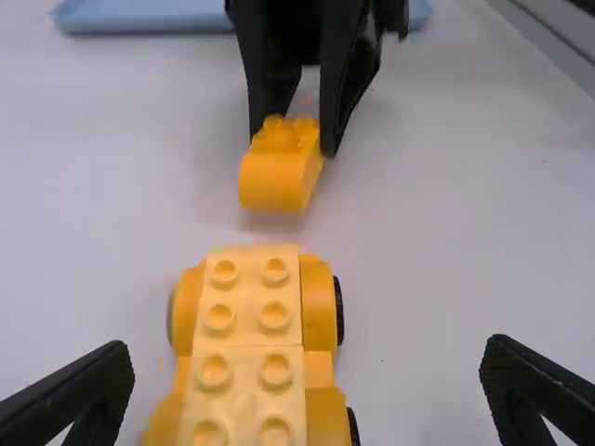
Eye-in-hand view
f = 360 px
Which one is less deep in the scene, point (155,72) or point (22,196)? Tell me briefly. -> Comparing point (155,72) and point (22,196), the smaller distance from the camera belongs to point (22,196).
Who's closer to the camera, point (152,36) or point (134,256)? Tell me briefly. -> Between point (152,36) and point (134,256), the one more in the foreground is point (134,256).
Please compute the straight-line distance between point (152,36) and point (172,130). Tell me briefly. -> The 3D distance between point (152,36) and point (172,130) comes to 16.5 centimeters.
